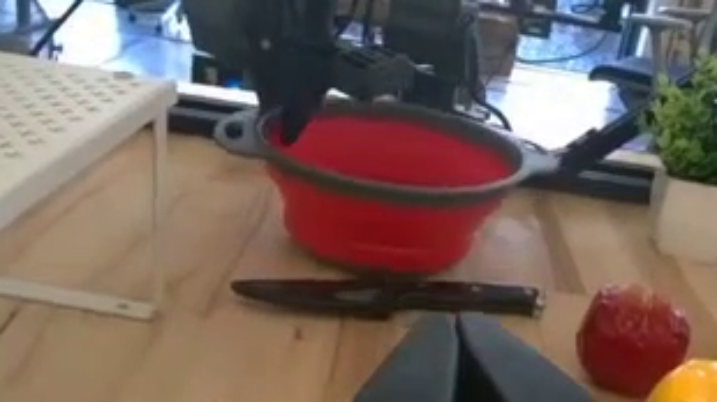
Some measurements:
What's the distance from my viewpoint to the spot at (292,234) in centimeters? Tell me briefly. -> 52.2 cm from the camera.
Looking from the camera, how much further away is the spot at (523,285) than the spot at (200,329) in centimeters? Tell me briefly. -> The spot at (523,285) is farther by 10.3 cm.
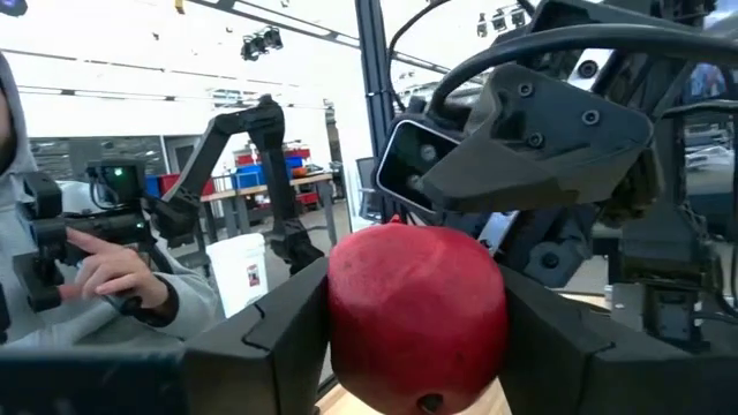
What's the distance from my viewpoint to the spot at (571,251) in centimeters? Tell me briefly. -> 16.2 cm from the camera.
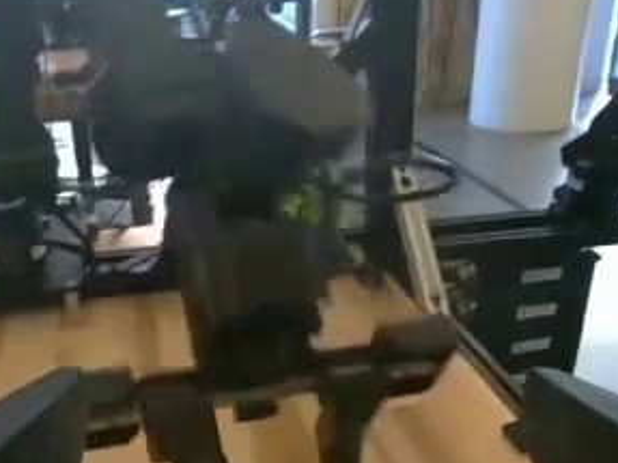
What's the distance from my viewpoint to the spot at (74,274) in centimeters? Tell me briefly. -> 63.8 cm from the camera.
